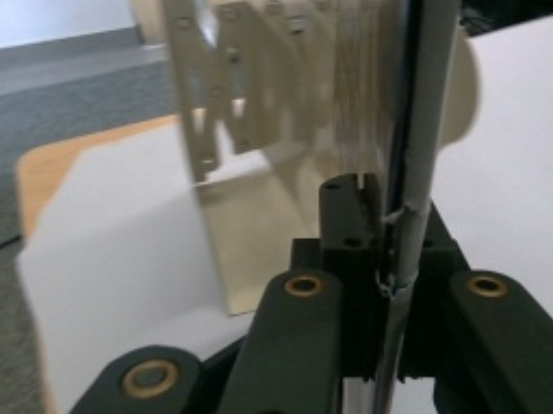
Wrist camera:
Work out how far the spot at x=152, y=360 is from the camera's viewpoint. 66 millimetres
Depth of the rack seen at x=254, y=226 from the viewer? 396 millimetres
does the spot at x=243, y=133 exceed 200 millimetres in distance from the camera
Answer yes or no. yes
Which one is closer up, the spot at x=148, y=115 or the spot at x=261, y=373? the spot at x=261, y=373
Work out how far the spot at x=330, y=332 is from the camera's viewpoint. 65 millimetres
Which is at less depth: the spot at x=63, y=358 or the spot at x=61, y=109? the spot at x=63, y=358
